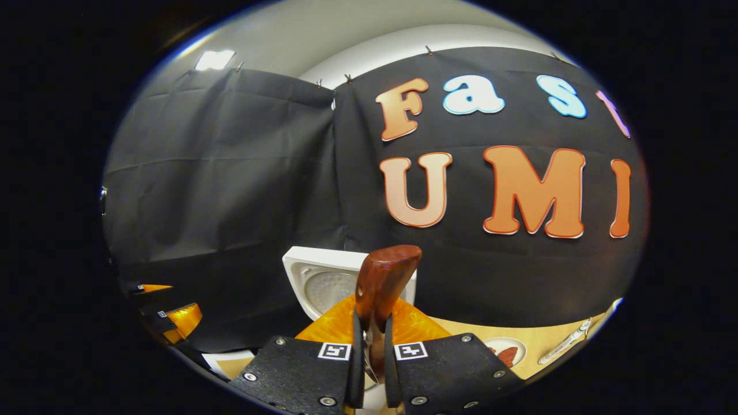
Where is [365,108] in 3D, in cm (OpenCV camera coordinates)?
(-2.4, -55.9, 76.7)

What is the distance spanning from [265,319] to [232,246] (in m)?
0.50

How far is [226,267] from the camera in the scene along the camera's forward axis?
632mm

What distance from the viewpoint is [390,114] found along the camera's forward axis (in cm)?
68.3

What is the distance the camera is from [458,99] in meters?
0.49

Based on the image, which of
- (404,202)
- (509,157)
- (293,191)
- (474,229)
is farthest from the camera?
(293,191)

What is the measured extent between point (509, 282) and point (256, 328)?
3.925ft

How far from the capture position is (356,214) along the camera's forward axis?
855 millimetres

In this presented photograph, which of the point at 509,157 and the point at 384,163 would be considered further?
the point at 384,163

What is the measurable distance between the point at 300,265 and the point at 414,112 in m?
0.70

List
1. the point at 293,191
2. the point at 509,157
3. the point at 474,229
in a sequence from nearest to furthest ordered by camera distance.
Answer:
the point at 509,157
the point at 474,229
the point at 293,191

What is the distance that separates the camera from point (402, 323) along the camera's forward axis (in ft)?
0.30

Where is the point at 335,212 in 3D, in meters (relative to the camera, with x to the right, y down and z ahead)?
(-0.183, 0.013, 0.955)

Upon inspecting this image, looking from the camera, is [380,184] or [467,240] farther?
[380,184]

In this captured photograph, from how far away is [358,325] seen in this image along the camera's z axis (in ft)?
0.30

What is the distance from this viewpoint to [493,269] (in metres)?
0.49

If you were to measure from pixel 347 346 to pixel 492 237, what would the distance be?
585 mm

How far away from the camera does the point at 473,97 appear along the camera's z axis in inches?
17.93

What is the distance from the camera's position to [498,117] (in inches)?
16.54

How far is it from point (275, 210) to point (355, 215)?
394 mm

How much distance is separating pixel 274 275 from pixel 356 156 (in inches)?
32.41

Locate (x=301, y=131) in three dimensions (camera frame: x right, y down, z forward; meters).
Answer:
(-0.372, -0.487, 0.862)

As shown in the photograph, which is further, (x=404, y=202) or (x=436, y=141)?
(x=404, y=202)
